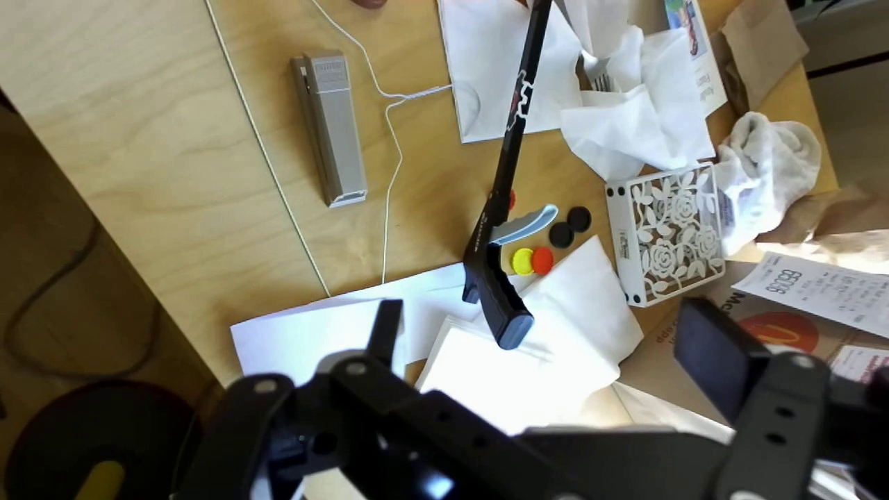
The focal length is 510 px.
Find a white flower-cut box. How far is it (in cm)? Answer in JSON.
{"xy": [665, 202], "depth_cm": 62.4}
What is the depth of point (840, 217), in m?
0.665
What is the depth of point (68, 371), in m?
1.042
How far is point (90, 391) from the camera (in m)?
1.033
